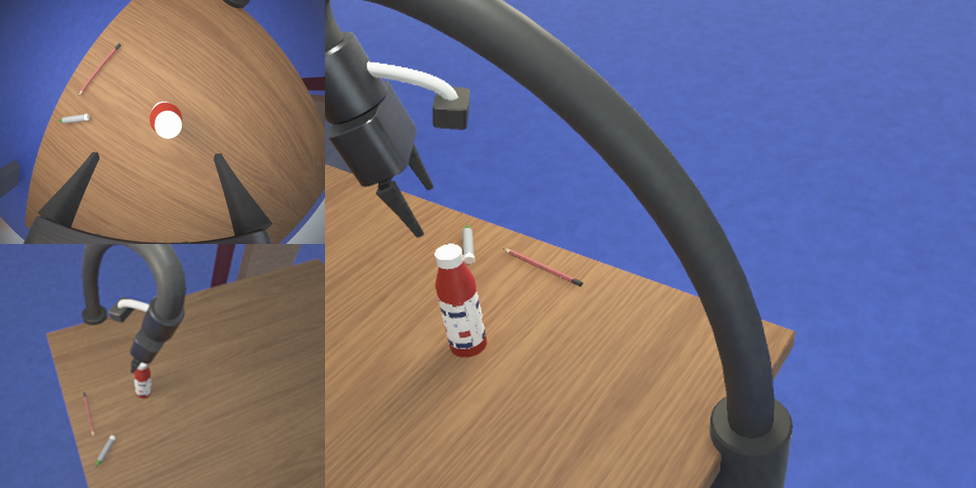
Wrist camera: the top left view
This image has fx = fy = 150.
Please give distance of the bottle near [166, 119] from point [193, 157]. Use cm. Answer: About 19.6 cm, straight-line.
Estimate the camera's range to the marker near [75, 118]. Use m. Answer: It's roughly 0.289 m from the lens.
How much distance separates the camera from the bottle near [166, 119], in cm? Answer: 16.2 cm.
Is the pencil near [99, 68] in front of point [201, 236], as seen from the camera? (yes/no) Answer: Yes.
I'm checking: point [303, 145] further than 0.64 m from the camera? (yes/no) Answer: No.
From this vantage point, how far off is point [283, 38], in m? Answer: Its depth is about 1.153 m.
